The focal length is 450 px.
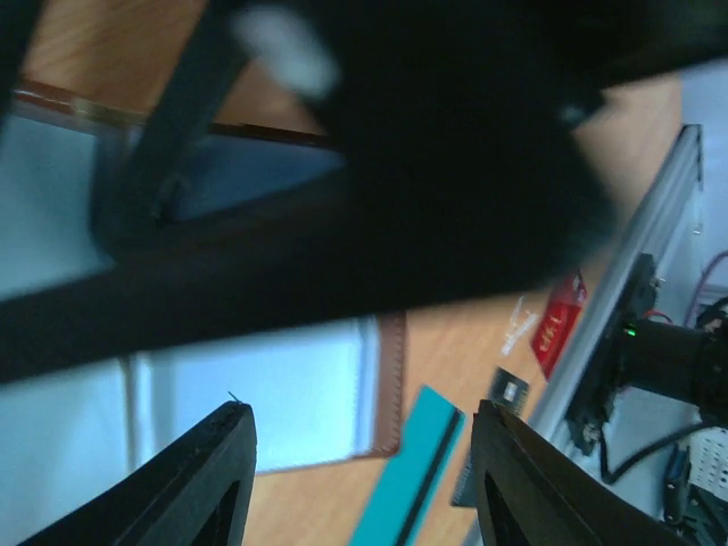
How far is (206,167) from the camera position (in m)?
0.129

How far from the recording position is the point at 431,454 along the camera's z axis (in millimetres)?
233

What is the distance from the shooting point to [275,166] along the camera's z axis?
0.476ft

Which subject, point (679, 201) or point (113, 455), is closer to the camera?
point (113, 455)

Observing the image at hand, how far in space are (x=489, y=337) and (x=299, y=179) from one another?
158mm

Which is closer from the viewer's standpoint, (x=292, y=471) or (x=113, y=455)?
(x=113, y=455)

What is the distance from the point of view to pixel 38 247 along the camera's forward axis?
0.104 metres

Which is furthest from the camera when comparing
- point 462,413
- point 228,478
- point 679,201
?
point 679,201

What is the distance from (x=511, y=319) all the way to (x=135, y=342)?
25.8cm

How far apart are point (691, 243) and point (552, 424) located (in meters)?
0.404

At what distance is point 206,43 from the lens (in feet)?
0.313

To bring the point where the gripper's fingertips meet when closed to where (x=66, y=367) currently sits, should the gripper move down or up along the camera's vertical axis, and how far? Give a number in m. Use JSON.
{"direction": "up", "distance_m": 0.023}

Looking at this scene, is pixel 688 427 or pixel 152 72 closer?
pixel 152 72

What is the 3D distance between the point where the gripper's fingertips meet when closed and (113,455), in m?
0.077

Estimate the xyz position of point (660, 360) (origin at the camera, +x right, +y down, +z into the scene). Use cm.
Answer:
(24.7, 7.4, 36.3)

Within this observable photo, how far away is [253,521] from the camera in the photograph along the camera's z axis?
15.9 centimetres

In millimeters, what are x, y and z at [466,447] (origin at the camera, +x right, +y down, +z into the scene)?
(62, 103, 257)

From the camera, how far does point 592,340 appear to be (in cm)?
36.8

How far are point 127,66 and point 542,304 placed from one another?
27.2 cm

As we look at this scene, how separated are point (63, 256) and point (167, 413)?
5.4 cm

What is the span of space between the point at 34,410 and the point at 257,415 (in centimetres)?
6.5

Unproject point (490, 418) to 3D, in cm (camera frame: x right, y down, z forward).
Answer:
(2.6, 3.0, 9.0)

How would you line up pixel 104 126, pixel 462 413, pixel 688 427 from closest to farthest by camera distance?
pixel 104 126 → pixel 462 413 → pixel 688 427

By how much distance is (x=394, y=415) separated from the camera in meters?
0.206

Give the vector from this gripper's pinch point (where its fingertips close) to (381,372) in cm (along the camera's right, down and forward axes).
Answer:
(0.9, 1.1, 10.0)

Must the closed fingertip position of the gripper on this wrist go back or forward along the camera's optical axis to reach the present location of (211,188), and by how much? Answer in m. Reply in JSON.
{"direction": "forward", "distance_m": 0.036}

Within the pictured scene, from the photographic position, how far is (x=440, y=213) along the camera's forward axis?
3.0cm
